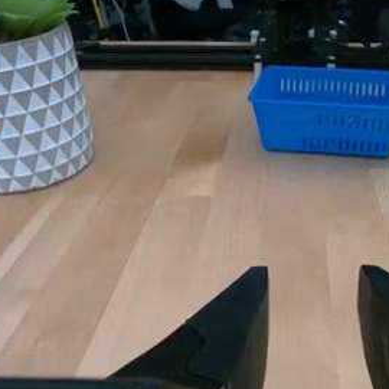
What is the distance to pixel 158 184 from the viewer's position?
423mm

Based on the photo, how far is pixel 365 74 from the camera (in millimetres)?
490

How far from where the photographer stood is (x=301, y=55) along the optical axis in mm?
675

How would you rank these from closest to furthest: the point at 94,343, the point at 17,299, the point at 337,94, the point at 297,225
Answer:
the point at 94,343 → the point at 17,299 → the point at 297,225 → the point at 337,94

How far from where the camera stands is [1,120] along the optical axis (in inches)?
15.62

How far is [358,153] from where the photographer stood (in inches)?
17.26

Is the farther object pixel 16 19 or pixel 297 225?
pixel 16 19

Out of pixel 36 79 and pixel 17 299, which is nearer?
pixel 17 299

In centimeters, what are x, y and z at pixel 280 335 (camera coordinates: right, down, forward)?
(5.1, 8.3, 26.8)

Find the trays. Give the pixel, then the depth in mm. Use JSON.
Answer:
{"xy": [329, 108], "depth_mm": 415}

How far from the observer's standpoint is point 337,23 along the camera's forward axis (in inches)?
26.59

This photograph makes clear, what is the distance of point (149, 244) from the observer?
13.78 inches

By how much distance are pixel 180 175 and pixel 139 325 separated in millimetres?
181

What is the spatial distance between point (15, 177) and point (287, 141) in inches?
9.73

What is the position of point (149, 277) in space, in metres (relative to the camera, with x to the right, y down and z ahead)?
(-0.029, 0.056, 0.321)

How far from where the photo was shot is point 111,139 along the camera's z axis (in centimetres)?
51.9

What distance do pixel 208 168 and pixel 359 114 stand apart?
0.487 ft

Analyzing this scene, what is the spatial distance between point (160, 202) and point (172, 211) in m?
0.017
